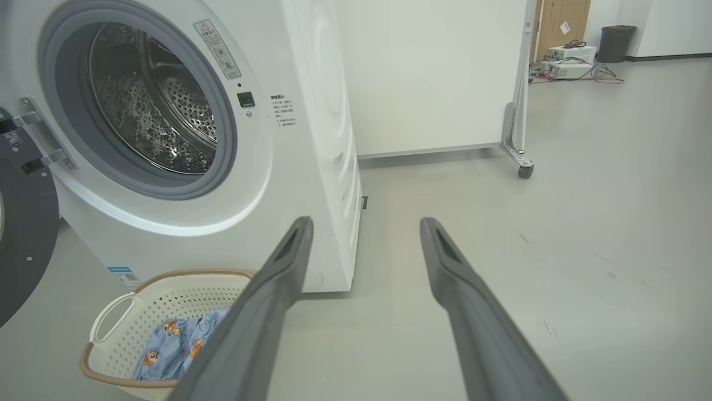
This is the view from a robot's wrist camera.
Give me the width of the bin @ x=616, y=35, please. 0.211 m
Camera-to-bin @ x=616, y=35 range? 2.025 m
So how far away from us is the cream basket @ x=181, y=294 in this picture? 0.601 m
